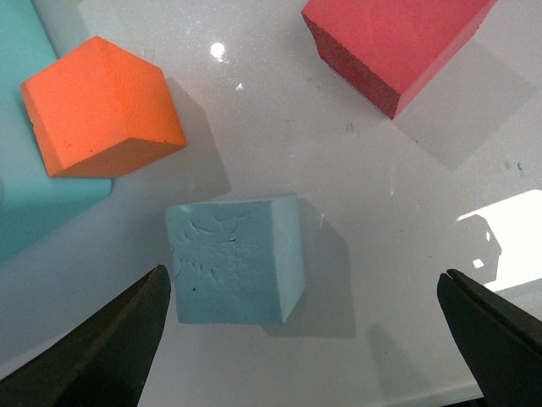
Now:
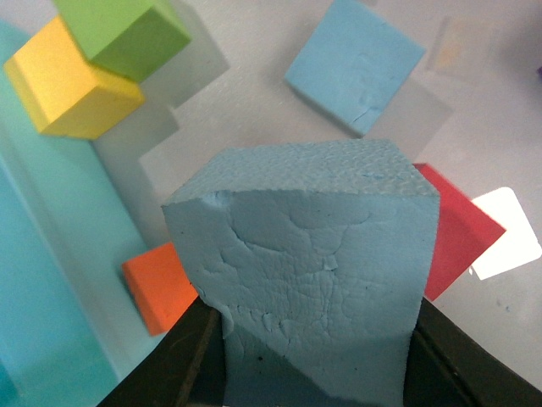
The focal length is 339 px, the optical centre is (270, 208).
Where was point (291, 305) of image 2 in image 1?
moved
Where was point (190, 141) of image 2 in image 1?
out of view
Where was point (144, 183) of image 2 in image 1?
[83, 28]
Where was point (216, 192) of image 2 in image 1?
moved
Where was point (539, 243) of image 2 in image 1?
out of view
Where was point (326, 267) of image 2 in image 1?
moved
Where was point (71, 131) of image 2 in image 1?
out of view
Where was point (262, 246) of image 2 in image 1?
moved
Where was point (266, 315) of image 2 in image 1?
moved
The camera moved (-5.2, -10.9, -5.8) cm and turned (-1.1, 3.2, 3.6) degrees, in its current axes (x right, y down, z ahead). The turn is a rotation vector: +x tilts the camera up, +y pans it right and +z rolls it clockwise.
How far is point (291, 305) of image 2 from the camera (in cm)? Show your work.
Match in image 1: it moved, so can't triangulate
Estimated depth ~ 7.7 cm
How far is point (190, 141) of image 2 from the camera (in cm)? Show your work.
Match in image 1: out of view, so can't triangulate
Estimated depth ~ 28.9 cm
